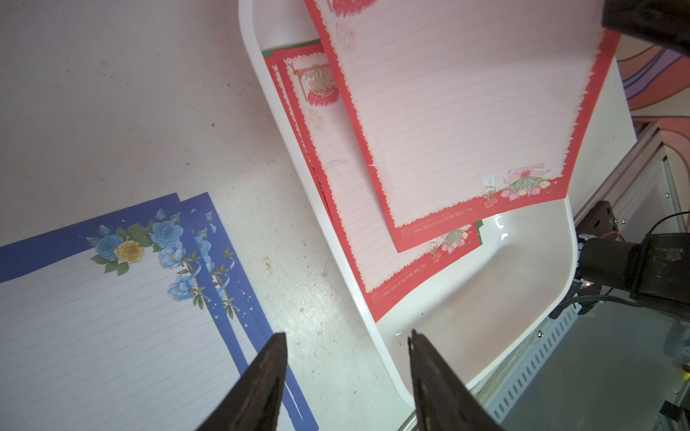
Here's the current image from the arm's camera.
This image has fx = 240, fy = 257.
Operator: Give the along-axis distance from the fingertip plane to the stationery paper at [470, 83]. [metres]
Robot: About 0.142 metres, forward only.
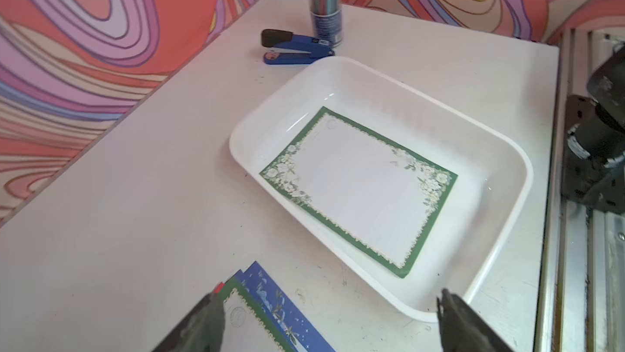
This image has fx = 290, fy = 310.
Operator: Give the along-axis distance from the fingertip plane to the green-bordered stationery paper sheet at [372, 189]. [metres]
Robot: About 0.286 metres, forward only.
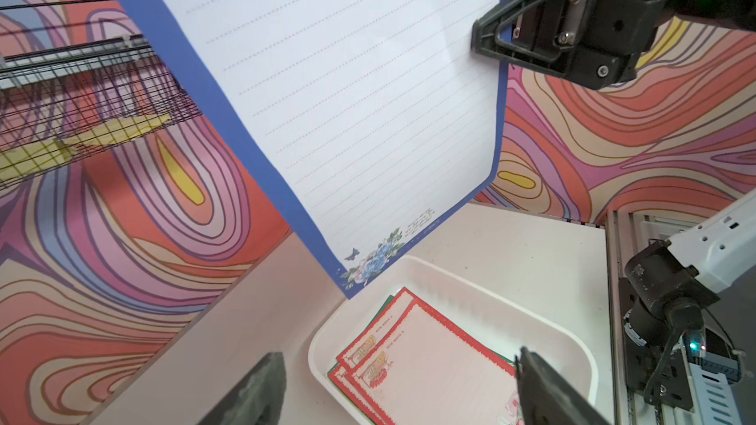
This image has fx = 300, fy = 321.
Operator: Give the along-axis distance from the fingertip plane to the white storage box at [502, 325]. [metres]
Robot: About 0.279 metres, forward only.
